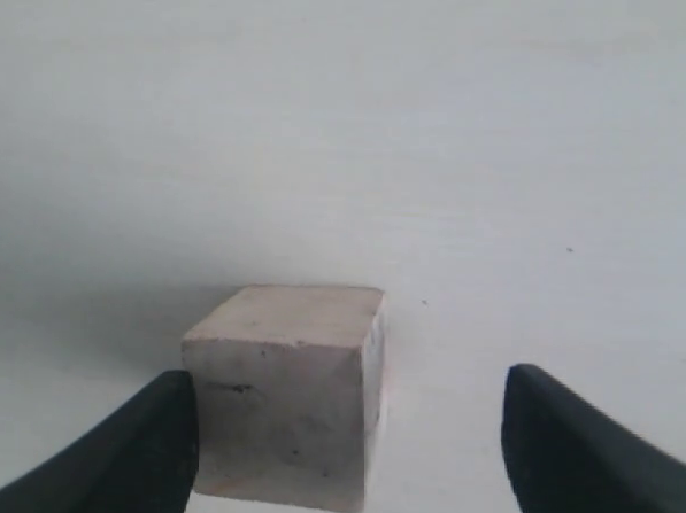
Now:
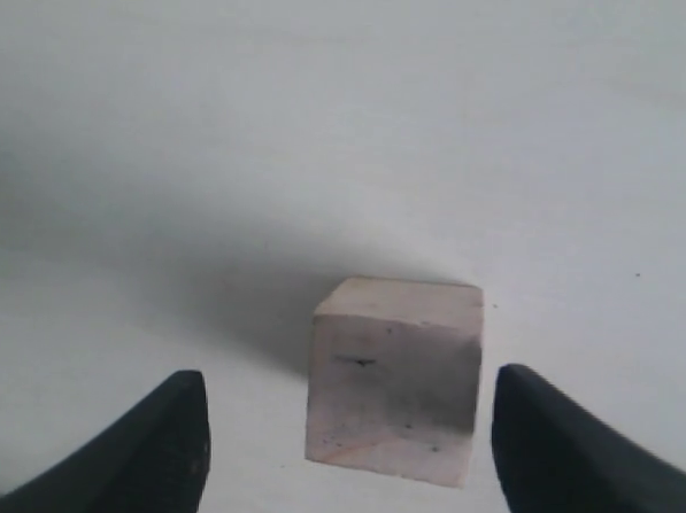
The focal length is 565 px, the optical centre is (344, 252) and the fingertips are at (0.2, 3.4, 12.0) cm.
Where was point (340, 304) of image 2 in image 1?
[217, 325]
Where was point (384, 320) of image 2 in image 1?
[256, 342]
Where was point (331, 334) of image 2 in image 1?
[202, 360]
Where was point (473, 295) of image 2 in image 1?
[370, 300]
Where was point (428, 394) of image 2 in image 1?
[310, 417]
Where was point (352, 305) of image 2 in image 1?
[229, 325]
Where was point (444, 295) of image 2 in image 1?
[338, 303]
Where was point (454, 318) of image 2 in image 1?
[338, 333]
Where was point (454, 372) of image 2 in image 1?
[335, 393]
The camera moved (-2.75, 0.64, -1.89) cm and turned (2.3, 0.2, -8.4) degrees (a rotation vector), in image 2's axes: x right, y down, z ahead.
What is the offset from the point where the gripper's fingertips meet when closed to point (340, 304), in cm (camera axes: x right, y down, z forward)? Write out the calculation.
Same point in image 1: (217, 325)
Lens distortion: small
Without the rotation = (217, 325) rotated by (-2.3, -0.2, 8.4) degrees = (203, 329)
Disparity in x = 203 - 340 = -137 px
Pixels from centre = 203 - 344 = -141 px
Depth = (focal length × move right - pixels from centre × move ahead) / disparity = (565 × (-2.75) - (-141) × (-1.89)) / (-137) = (-1553.75 - 266.49) / (-137) = -1820.24 / (-137) = 13.3 cm
Right of the camera = (x - centre x) × depth / focal length = (340 - 344) × 13.3 / 565 = -0.1 cm
Down from the camera = (y - centre y) × depth / focal length = (304 - 252) × 13.3 / 565 = 1.2 cm
From the fingertips = (right, down, depth) - fingertips = (-0.1, 1.2, 13.3) - (0.2, 3.4, 12.0) = (-0.3, -2.2, 1.3) cm
Between the fingers? no
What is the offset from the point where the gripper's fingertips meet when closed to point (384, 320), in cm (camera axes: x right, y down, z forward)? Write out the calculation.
Same point in image 1: (256, 342)
Lens distortion: small
Without the rotation = (256, 342) rotated by (-2.3, -0.2, 8.4) degrees = (239, 351)
Disparity in x = 239 - 384 = -145 px
Pixels from centre = 239 - 344 = -105 px
Depth = (focal length × move right - pixels from centre × move ahead) / disparity = (565 × (-2.75) - (-105) × (-1.89)) / (-145) = (-1553.75 - 198.45) / (-145) = -1752.2 / (-145) = 12.1 cm
Right of the camera = (x - centre x) × depth / focal length = (384 - 344) × 12.1 / 565 = 0.9 cm
Down from the camera = (y - centre y) × depth / focal length = (320 - 252) × 12.1 / 565 = 1.5 cm
From the fingertips = (right, down, depth) - fingertips = (0.9, 1.5, 12.1) - (0.2, 3.4, 12.0) = (0.7, -1.9, 0.1) cm
Between the fingers? maybe
